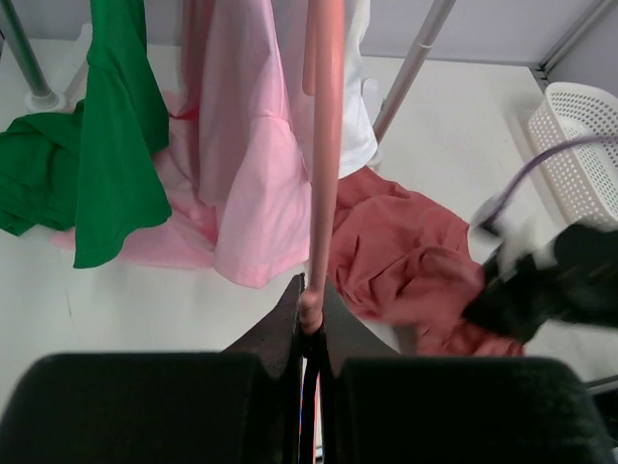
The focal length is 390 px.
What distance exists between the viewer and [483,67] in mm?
920

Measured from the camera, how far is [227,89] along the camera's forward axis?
0.358 metres

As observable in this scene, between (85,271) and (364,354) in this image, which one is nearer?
(364,354)

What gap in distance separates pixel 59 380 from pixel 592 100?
1084mm

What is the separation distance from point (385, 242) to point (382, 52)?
0.479m

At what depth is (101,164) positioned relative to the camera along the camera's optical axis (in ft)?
0.996

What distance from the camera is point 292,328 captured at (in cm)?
9.3

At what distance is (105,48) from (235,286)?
357mm

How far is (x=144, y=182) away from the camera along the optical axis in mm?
376

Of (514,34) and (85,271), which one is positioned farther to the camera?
(514,34)

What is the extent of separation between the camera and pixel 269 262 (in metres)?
0.308

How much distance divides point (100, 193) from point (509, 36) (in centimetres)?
95.9

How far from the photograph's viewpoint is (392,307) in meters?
0.564

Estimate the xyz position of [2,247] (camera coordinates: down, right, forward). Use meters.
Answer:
(0.020, -0.403, 0.518)

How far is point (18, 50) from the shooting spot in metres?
0.511

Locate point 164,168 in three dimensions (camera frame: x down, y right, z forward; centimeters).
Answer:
(-9.5, -21.6, 59.0)

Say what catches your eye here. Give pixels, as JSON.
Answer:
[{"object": "pink hanger", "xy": [322, 142]}]

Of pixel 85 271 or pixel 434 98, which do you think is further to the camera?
pixel 434 98
